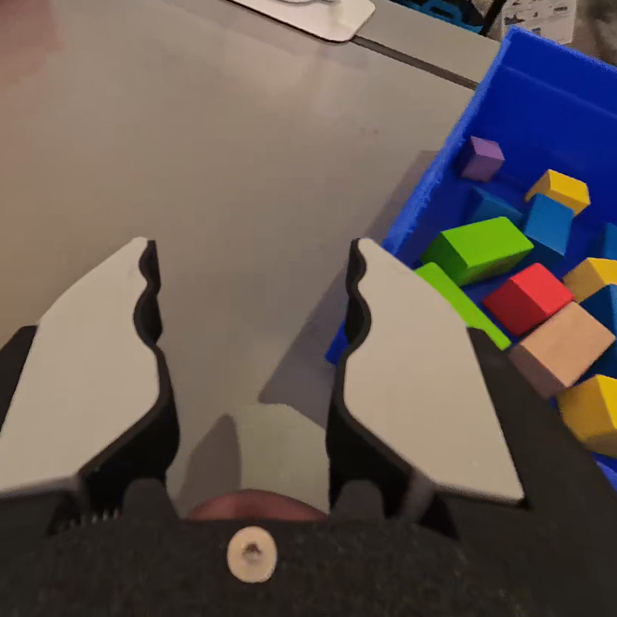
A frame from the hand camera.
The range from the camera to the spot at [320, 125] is 362 mm.
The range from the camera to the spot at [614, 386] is 242 mm.
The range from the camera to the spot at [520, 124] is 355 mm.
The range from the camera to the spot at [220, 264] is 251 mm.
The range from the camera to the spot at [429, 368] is 85 mm.
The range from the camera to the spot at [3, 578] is 46 mm.
